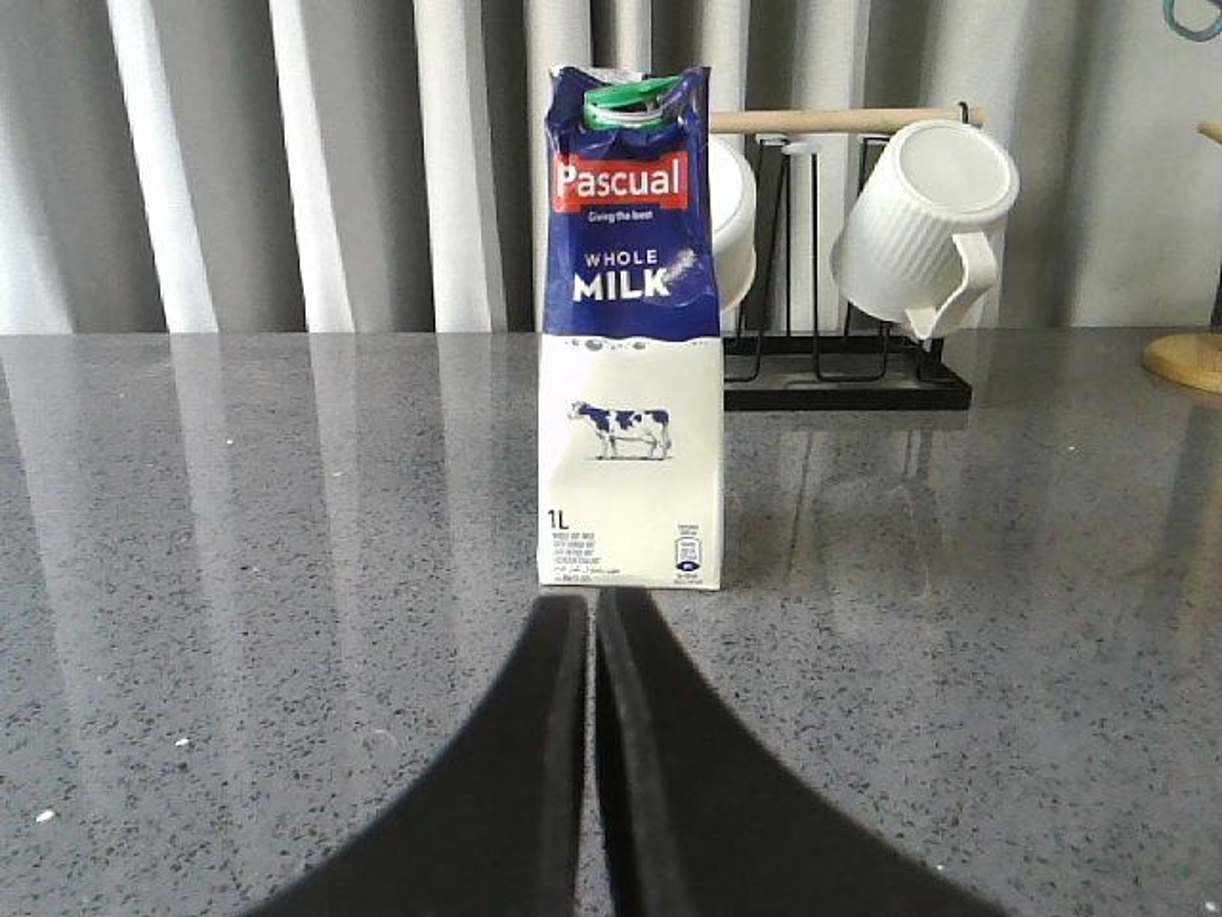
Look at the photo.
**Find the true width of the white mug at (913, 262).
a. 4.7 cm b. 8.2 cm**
b.

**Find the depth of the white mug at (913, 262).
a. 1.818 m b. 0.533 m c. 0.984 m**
b.

